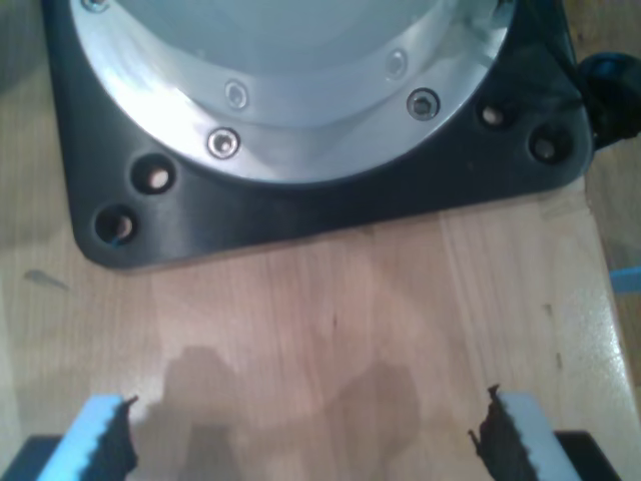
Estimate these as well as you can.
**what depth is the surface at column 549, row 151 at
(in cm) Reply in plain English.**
Approximately 17.3 cm.

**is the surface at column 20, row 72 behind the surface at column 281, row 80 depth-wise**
yes

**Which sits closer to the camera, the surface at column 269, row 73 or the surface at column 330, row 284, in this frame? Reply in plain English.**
I'd say the surface at column 269, row 73.

